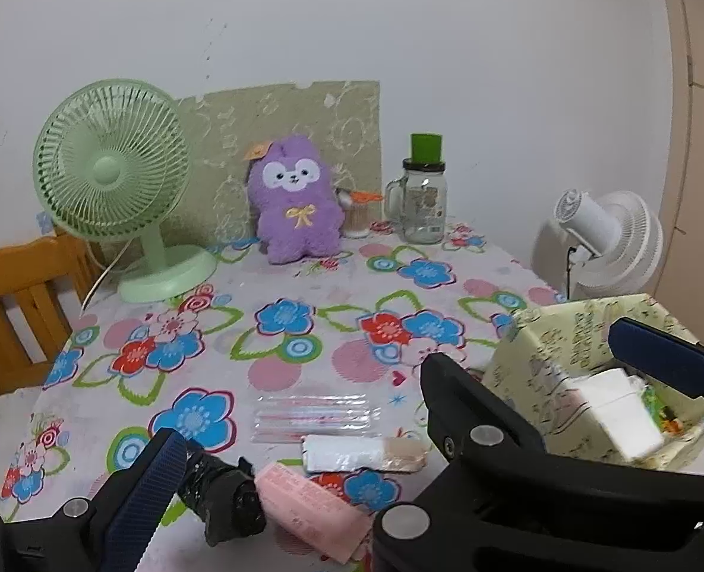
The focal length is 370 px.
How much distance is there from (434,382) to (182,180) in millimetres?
429

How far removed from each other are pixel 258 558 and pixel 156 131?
0.437 m

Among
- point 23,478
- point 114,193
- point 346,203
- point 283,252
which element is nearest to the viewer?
point 23,478

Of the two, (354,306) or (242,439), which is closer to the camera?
(242,439)

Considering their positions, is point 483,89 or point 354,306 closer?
point 354,306

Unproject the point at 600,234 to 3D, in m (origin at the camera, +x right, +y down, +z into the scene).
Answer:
(0.559, -0.132, 0.681)

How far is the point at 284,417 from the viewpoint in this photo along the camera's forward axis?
0.966ft

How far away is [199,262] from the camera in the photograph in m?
0.541

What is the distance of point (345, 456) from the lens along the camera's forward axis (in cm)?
24.1

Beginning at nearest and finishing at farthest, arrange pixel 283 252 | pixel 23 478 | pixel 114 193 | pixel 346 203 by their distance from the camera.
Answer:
pixel 23 478 < pixel 114 193 < pixel 283 252 < pixel 346 203

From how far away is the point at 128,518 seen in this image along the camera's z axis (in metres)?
0.062

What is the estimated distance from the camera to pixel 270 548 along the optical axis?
7.53 inches

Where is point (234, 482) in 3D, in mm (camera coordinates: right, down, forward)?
(-68, 115, 184)

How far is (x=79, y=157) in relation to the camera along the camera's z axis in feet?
1.053

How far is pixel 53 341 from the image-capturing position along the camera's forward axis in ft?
1.926

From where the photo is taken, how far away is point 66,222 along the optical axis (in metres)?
0.363

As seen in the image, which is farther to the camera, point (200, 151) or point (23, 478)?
point (200, 151)

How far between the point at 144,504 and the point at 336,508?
0.574ft

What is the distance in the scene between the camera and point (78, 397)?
305 millimetres

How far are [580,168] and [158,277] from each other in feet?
3.298

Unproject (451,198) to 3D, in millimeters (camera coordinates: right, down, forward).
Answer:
(216, -191, 756)

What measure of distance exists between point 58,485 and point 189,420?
146mm

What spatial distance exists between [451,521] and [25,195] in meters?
0.791
